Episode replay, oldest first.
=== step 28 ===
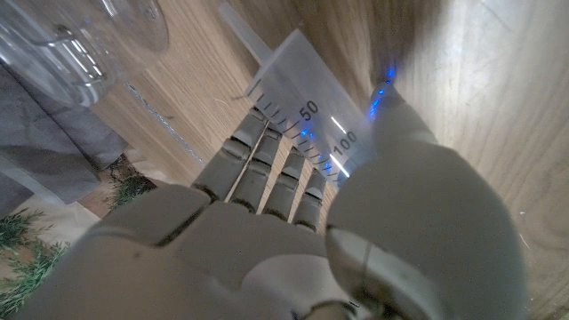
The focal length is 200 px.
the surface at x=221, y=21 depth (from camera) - 14.6 centimetres
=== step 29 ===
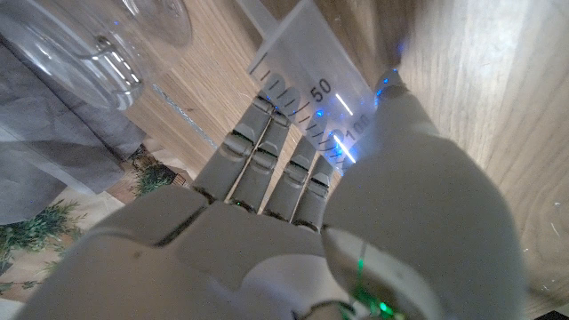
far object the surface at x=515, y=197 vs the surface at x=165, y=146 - The surface at x=165, y=146
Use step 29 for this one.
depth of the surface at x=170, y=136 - 43.0 centimetres
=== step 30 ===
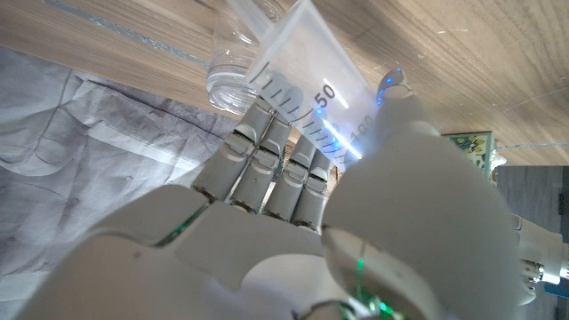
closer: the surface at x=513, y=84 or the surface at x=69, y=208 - The surface at x=513, y=84
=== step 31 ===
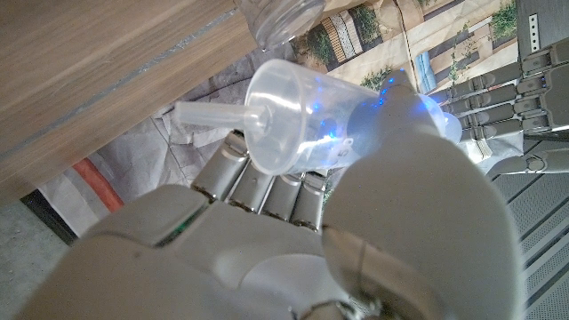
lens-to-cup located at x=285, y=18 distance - 17.1 centimetres
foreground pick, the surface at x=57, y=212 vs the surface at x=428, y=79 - The surface at x=57, y=212
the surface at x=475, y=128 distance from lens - 25.6 centimetres
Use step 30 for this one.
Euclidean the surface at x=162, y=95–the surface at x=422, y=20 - 53.5 centimetres
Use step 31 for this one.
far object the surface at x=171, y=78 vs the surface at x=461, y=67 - The surface at x=461, y=67
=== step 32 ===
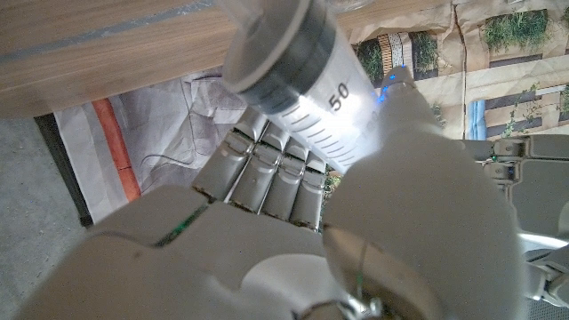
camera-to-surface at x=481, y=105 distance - 58.1 centimetres
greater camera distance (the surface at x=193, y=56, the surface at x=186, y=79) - The surface at x=186, y=79
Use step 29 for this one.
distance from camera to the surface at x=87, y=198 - 40.7 centimetres
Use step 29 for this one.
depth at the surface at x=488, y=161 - 14.7 centimetres
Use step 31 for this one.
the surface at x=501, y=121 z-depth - 24.1 centimetres
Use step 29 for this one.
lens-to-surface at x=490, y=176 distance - 15.7 centimetres
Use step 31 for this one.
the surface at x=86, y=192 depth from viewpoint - 52.4 centimetres
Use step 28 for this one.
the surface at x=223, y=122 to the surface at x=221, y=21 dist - 10.8 centimetres
